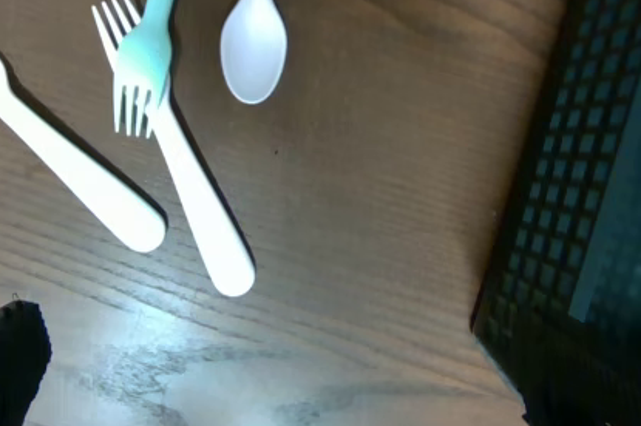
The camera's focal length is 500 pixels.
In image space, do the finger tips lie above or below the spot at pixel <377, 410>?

Above

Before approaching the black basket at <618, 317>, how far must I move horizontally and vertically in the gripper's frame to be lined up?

192mm to the right, then 131mm down

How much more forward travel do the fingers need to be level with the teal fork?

Approximately 161mm

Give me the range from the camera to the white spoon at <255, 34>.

Approximately 252mm

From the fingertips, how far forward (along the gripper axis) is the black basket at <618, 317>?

Approximately 138mm

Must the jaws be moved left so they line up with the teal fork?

Yes

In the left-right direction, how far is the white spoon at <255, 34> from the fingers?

9mm to the left

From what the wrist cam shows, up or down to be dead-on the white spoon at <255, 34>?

Up

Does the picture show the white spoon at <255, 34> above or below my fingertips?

Above

